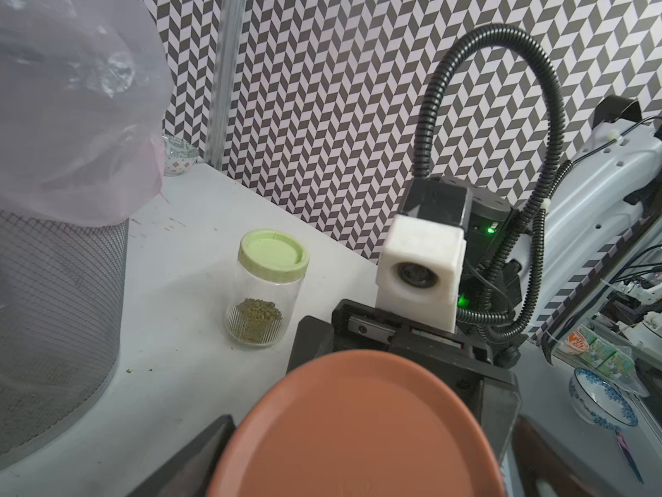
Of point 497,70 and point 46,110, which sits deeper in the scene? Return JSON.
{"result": "point 497,70"}
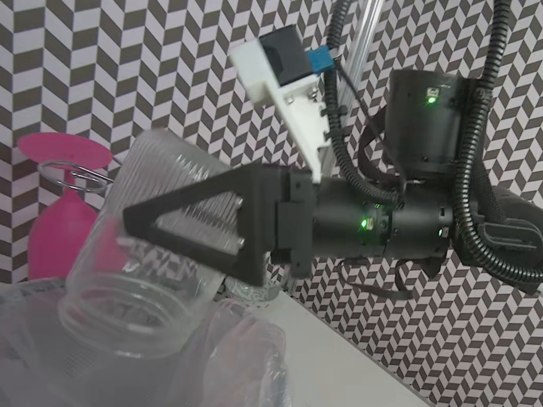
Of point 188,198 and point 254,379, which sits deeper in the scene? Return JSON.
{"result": "point 254,379"}
